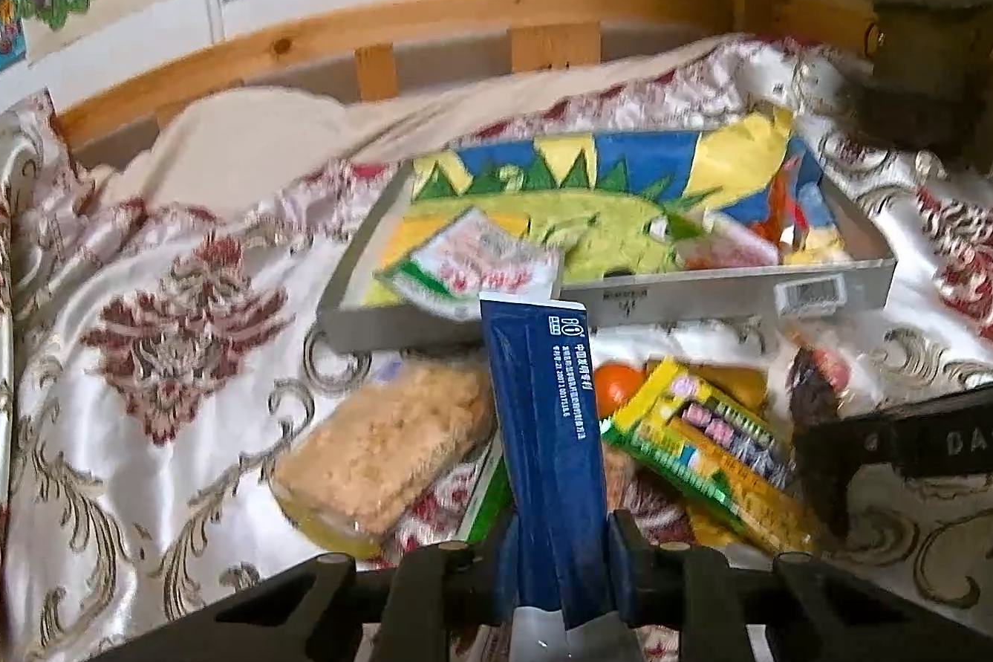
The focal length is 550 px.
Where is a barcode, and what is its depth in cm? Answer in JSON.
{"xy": [821, 298], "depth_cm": 27.8}
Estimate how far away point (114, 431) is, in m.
0.24
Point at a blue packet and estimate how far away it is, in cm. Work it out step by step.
Position in the image: (561, 449)
Endpoints: (506, 463), (600, 451)
Apparent span = sqrt((600 - 506)^2 + (463 - 451)^2) = 95 px
Actual span: about 2.9 cm
Depth = focal length * actual span / apparent span = 550 * 2.9 / 95 = 16.8 cm
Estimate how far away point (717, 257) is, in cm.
29.5
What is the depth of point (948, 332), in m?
0.30
